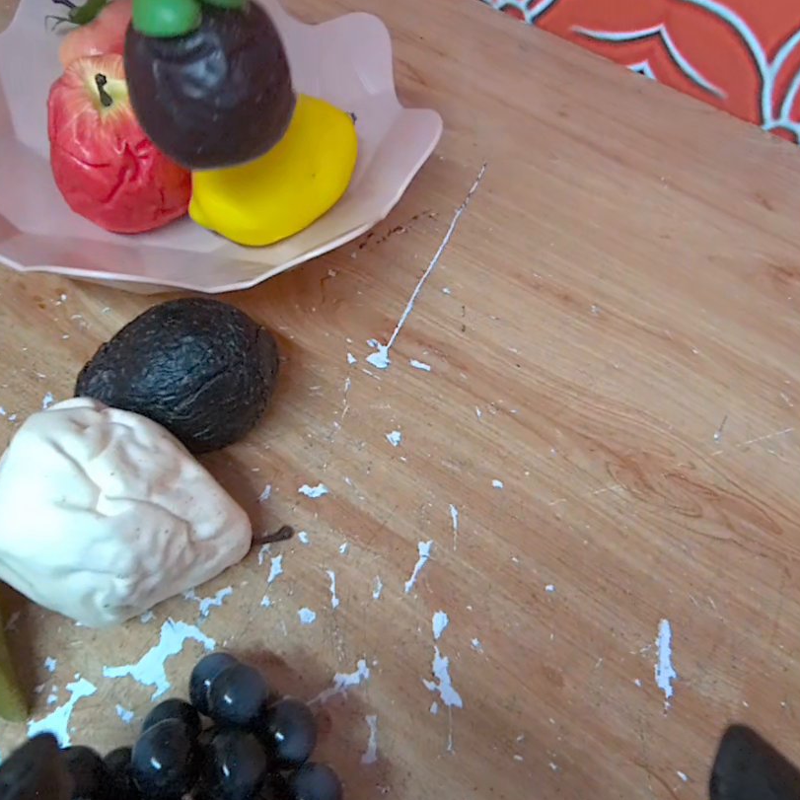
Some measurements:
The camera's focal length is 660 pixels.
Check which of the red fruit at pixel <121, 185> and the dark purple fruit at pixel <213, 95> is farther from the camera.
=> the red fruit
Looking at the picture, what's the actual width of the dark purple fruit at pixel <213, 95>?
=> approx. 55 mm
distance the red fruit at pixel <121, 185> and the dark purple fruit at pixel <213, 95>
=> approx. 108 mm
